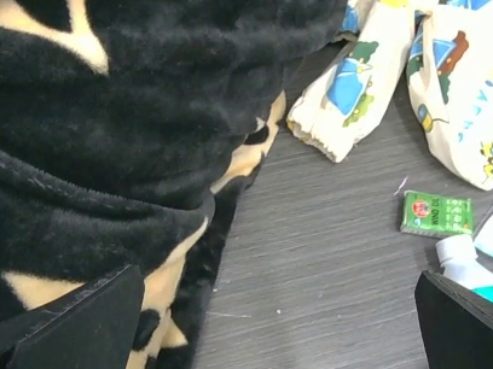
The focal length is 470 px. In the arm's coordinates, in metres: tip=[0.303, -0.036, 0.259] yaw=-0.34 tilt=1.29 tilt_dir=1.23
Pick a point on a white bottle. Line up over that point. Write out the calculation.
White bottle: at (457, 252)
Spot straight below the gripper: (275, 368)
Gap right in the image ≈ 0.142 m
Gap up in the image ≈ 0.085 m
Image right, in the arm's axes = (cos(yaw), sin(yaw)) = (cos(-0.34), sin(-0.34)) = (0.943, -0.333)
Image up, in the arm's axes = (-sin(yaw), cos(yaw)) = (0.333, 0.943)
Move = gap right × image right + gap up × image up = 0.142 × (0.943, -0.333) + 0.085 × (0.333, 0.943) = (0.162, 0.033) m
Target = tip + move = (0.303, -0.036) + (0.162, 0.033) = (0.465, -0.003) m
Length of the move = √(0.162² + 0.033²) = 0.165 m
Lined up to begin with (within 0.02 m)? 0.165 ≥ 0.02, so no
